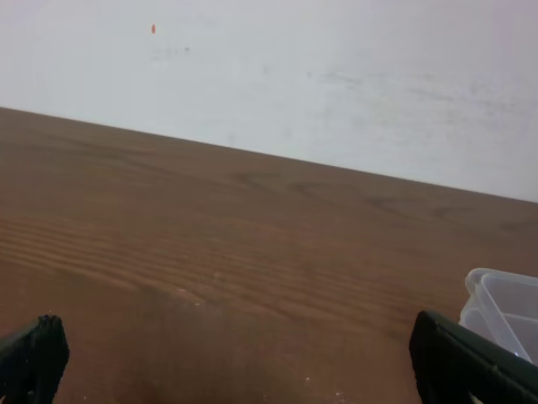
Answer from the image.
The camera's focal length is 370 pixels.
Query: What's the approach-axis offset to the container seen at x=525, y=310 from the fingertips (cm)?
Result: 12.7
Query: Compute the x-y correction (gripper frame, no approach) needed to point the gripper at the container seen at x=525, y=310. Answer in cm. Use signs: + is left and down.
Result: (-21.0, 11.0)
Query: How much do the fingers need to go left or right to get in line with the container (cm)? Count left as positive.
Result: -21.0
